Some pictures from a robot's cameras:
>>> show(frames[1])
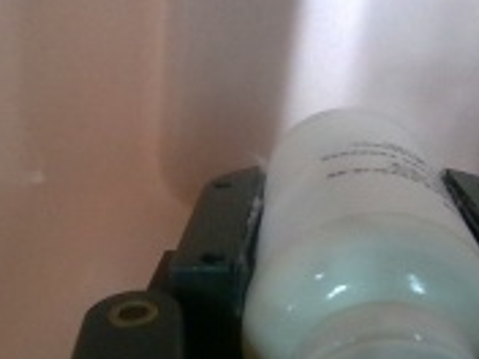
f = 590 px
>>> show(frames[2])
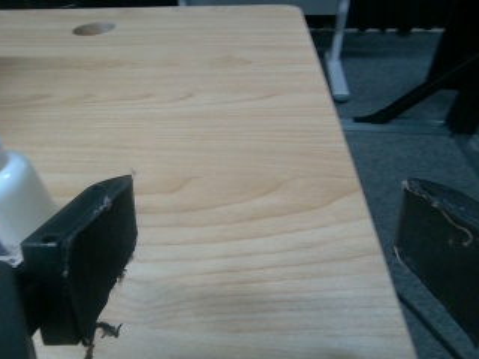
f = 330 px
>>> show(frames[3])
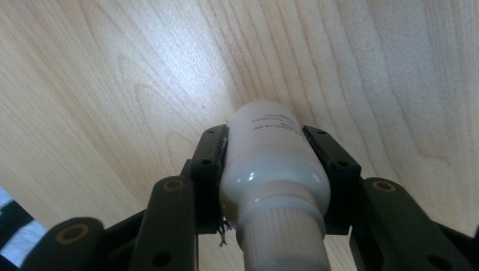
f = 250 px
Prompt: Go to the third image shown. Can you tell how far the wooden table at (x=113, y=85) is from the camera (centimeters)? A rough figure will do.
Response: 13 cm

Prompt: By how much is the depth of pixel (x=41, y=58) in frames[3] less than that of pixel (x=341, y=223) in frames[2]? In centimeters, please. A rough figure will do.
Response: 4 cm

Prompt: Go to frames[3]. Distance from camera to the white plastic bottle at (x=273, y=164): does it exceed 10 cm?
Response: No

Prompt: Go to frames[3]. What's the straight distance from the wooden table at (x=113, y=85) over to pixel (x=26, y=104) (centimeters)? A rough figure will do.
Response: 5 cm

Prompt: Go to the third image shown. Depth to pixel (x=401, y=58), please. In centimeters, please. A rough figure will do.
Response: 11 cm

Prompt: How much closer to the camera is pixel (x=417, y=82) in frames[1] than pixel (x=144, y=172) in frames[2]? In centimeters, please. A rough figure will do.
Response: 3 cm

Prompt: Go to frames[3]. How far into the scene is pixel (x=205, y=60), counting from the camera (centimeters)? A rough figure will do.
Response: 12 cm

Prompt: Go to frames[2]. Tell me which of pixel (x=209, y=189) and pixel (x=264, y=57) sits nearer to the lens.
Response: Pixel (x=209, y=189)

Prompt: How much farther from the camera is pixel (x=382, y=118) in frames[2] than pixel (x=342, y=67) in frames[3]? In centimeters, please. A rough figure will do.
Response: 102 cm

